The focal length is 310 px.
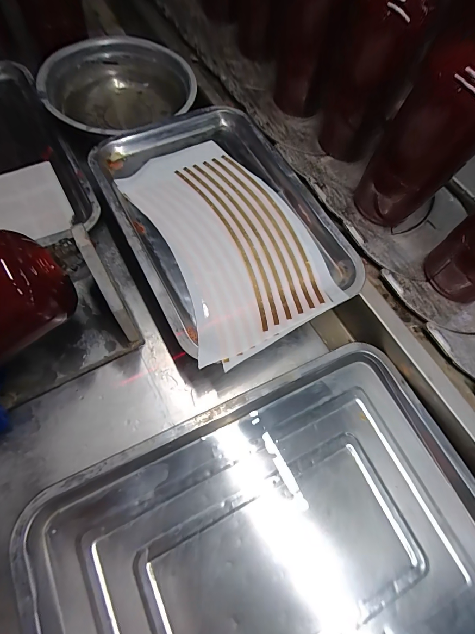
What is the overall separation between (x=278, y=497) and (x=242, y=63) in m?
0.606

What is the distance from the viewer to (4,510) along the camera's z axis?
0.856ft

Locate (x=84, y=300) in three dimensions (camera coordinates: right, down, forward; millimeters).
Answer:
(-166, -18, 334)

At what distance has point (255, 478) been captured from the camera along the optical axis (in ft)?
0.963

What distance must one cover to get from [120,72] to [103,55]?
0.028 meters

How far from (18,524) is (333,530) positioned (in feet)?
0.875

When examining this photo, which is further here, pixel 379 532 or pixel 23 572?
pixel 379 532

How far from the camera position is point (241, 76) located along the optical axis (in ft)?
1.530

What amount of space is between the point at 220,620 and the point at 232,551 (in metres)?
0.046

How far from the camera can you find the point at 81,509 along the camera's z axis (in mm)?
263

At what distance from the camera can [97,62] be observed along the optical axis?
1.411 ft

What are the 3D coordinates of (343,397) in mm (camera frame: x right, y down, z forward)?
(114, 86, 329)

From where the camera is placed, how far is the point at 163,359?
32.8 cm

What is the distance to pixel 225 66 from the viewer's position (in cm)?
48.7

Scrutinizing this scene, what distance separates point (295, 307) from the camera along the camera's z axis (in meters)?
0.295

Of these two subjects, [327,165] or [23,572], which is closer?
[23,572]

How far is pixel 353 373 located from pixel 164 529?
23.9 centimetres

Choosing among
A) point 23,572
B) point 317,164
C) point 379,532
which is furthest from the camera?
point 317,164

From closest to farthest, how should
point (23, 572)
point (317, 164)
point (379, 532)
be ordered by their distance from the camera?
point (23, 572) < point (379, 532) < point (317, 164)

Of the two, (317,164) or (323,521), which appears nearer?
(323,521)

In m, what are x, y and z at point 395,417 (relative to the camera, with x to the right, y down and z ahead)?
(0.168, 0.106, 0.326)

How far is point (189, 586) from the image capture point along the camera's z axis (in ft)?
0.832

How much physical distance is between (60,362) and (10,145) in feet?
1.064
